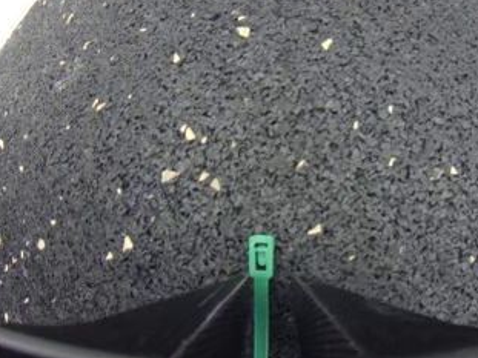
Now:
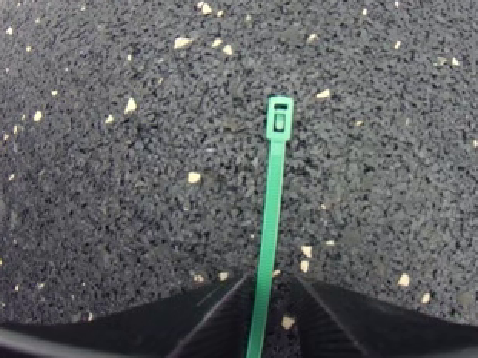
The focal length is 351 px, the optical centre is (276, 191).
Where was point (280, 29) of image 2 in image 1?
[267, 157]
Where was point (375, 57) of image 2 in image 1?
[368, 181]
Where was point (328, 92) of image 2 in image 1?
[319, 227]
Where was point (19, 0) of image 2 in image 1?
[5, 108]
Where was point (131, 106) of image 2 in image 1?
[128, 244]
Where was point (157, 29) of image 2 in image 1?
[143, 159]
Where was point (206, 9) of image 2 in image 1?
[190, 135]
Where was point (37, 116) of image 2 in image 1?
[41, 243]
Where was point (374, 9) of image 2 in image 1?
[365, 121]
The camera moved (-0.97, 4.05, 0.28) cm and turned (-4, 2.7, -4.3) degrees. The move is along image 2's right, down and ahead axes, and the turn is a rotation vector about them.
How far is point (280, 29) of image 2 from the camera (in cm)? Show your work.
In image 1: (267, 157)
Lens distortion: too large to triangulate
Estimated depth ≈ 12.4 cm
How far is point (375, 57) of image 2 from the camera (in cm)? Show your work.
In image 1: (368, 181)
Lens distortion: too large to triangulate
Estimated depth ≈ 12.1 cm
